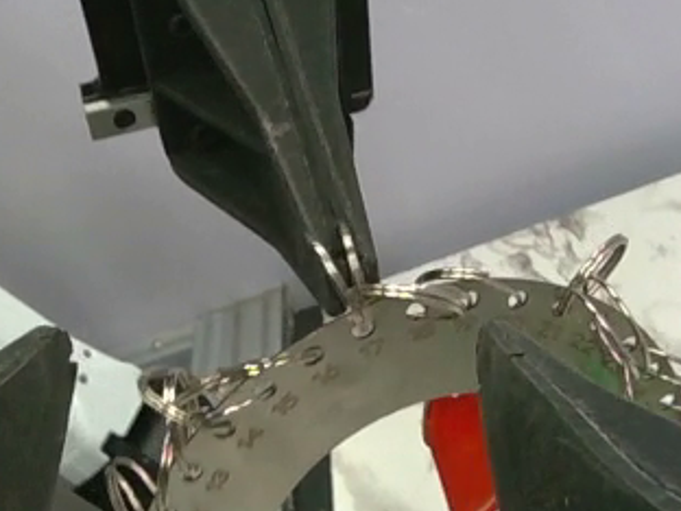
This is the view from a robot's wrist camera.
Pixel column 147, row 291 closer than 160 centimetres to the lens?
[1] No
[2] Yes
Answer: [2] Yes
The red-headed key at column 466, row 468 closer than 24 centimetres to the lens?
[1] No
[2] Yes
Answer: [2] Yes
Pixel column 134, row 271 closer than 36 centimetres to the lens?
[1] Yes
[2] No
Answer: [2] No
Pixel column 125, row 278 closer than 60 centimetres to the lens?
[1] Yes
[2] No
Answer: [2] No
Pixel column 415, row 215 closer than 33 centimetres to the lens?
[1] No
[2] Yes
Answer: [1] No
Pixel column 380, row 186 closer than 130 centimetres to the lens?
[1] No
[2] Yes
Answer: [2] Yes
